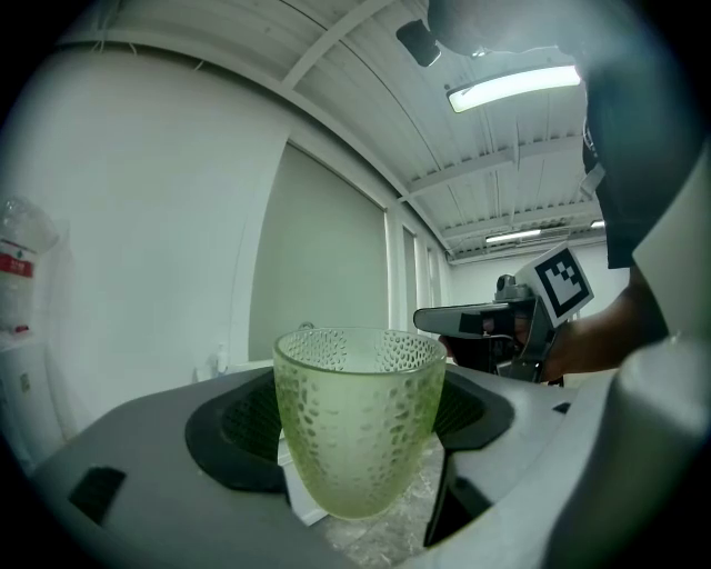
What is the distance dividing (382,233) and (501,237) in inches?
101.71

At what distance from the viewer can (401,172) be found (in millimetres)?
1980

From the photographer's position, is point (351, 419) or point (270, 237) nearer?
point (351, 419)

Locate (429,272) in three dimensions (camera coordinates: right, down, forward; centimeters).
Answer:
(135.2, -19.7, 299.5)

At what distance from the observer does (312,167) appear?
4.494ft

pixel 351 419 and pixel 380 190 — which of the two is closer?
pixel 351 419

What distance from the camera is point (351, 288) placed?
1.569m

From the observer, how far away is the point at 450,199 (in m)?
2.397

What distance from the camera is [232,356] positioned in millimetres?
652

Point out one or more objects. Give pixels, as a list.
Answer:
- pale green dimpled glass tumbler (358, 418)

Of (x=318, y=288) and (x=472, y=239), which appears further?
(x=472, y=239)

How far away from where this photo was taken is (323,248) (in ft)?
4.500

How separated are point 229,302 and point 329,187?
53.94 inches

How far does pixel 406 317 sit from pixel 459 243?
306.8 cm

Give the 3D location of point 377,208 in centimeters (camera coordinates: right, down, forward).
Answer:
(27.1, -102.2, 216.0)

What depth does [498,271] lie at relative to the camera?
356.2 cm

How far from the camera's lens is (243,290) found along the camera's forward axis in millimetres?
741

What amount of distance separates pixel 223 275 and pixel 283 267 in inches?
16.91
